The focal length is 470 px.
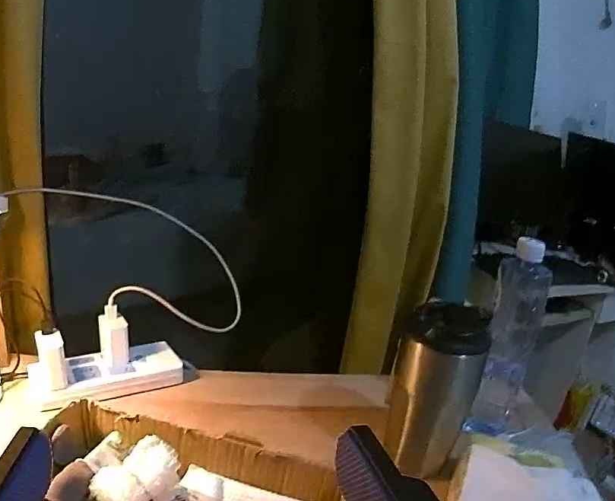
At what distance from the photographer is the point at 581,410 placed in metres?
1.614

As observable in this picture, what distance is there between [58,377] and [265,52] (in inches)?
31.44

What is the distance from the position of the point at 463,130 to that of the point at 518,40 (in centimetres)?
65.9

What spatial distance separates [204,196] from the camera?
968 mm

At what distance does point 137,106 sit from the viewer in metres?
0.833

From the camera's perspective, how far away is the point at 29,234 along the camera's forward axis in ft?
1.867

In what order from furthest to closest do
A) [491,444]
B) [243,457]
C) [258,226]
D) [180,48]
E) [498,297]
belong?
[258,226], [180,48], [498,297], [491,444], [243,457]

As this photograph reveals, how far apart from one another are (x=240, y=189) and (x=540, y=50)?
1.562m

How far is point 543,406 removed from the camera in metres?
1.527

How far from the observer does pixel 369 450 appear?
107 mm

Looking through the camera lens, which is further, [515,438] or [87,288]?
[87,288]

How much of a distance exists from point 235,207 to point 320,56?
405 millimetres

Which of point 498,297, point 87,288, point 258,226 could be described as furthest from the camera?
point 258,226

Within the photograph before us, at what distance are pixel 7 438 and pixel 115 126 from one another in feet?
2.016

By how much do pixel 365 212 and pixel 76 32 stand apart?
2.395ft

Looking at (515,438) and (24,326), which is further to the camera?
(24,326)

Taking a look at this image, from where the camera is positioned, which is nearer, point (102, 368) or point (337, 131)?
point (102, 368)

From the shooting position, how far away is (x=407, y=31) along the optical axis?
87.9cm

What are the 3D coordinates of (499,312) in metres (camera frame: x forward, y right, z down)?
(0.473, 0.210, 0.060)

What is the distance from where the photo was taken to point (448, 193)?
1021 mm

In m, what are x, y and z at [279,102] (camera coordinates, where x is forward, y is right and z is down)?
(1.004, -0.051, -0.327)

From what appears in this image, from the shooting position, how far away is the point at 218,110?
0.941 meters

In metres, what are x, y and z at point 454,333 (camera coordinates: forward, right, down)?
(0.394, 0.132, 0.068)
